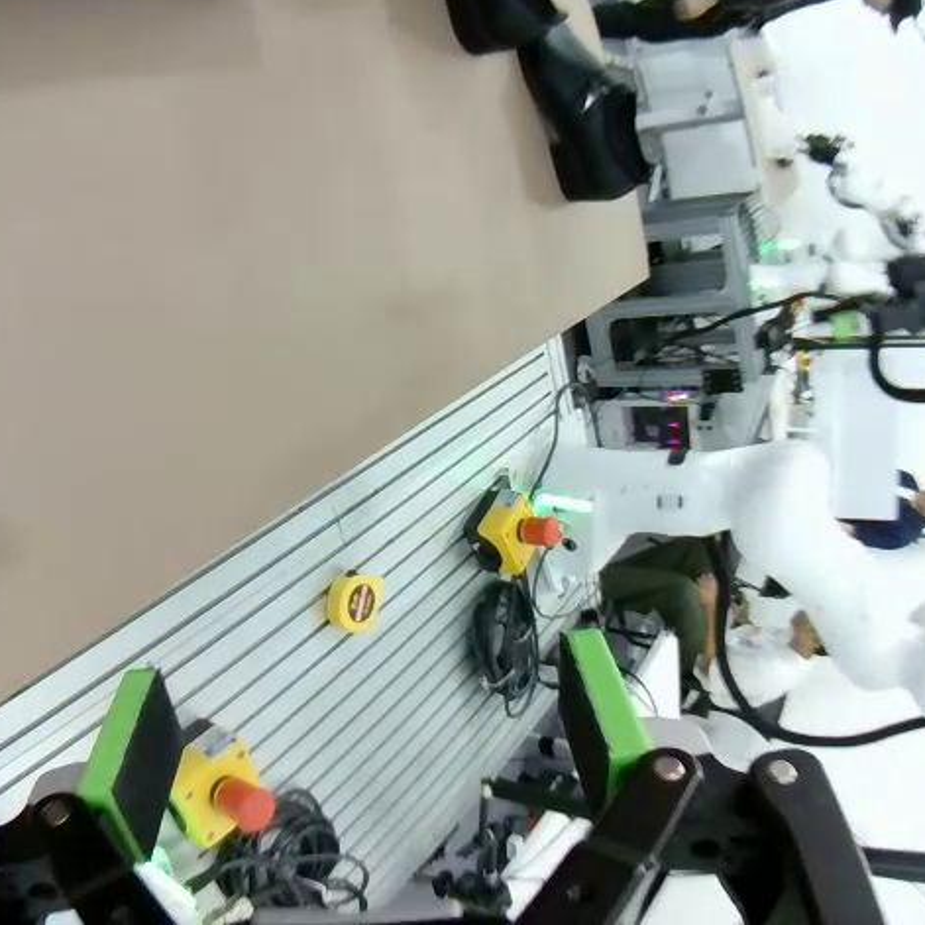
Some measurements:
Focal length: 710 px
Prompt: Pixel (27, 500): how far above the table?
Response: Approx. 0.0 in.

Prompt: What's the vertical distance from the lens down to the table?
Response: Approx. 13.6 in.

